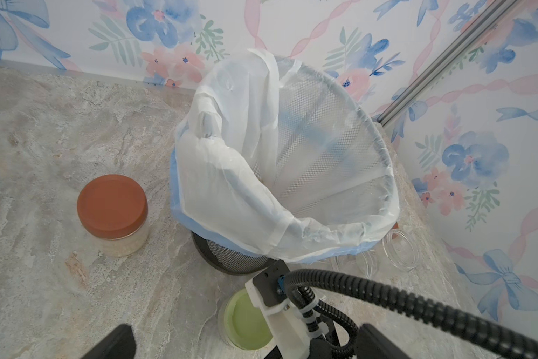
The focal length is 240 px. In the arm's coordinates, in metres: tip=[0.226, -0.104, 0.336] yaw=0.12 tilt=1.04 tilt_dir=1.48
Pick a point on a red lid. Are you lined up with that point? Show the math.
Red lid: at (112, 206)
Spot straight below the gripper: (175, 344)
Error right in the picture ≈ -0.112 m
Error up in the picture ≈ 0.144 m
Picture right, in the arm's axes = (cos(yaw), sin(yaw)) = (cos(0.12), sin(0.12)) = (0.993, 0.120)
Picture up, in the arm's axes = (-sin(yaw), cos(yaw)) = (-0.120, 0.993)
Move = error right · picture right + error up · picture up = -0.112 · (0.993, 0.120) + 0.144 · (-0.120, 0.993) = (-0.128, 0.130) m
Goal = tip + move = (0.226, -0.104) + (-0.128, 0.130) = (0.098, 0.026) m
Distance to move = √((-0.128)² + 0.130²) = 0.182 m
Lined up (within 0.02 m)? 0.182 ≥ 0.02, so no
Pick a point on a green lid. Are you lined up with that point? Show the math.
Green lid: at (247, 331)
Spot straight below the gripper: (175, 344)
Error right in the picture ≈ 0.093 m
Error up in the picture ≈ 0.014 m
Picture right, in the arm's axes = (cos(yaw), sin(yaw)) = (cos(0.12), sin(0.12)) = (0.993, 0.120)
Picture up, in the arm's axes = (-sin(yaw), cos(yaw)) = (-0.120, 0.993)
Move = error right · picture right + error up · picture up = 0.093 · (0.993, 0.120) + 0.014 · (-0.120, 0.993) = (0.091, 0.025) m
Goal = tip + move = (0.226, -0.104) + (0.091, 0.025) = (0.317, -0.079) m
Distance to move = √(0.091² + 0.025²) = 0.094 m
Lined up (within 0.02 m)? 0.094 ≥ 0.02, so no
